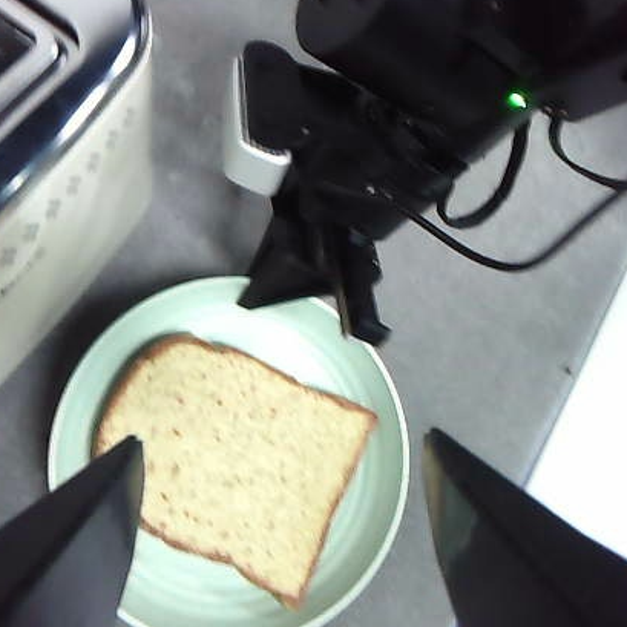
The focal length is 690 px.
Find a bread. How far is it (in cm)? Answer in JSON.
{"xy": [252, 451], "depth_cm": 39.2}
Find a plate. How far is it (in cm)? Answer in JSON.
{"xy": [190, 601], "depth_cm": 36.9}
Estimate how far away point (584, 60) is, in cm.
23.2
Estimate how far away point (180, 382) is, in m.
0.397
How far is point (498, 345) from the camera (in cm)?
46.9
